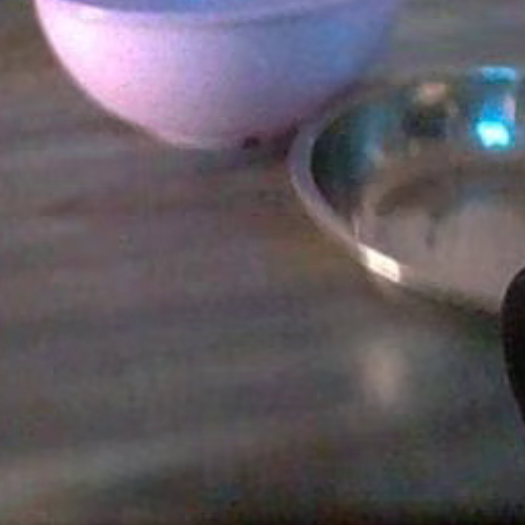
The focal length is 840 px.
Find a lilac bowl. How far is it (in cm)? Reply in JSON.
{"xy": [215, 23], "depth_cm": 25.6}
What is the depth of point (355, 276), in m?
0.26
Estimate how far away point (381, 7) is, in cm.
27.5
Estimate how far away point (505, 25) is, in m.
0.41
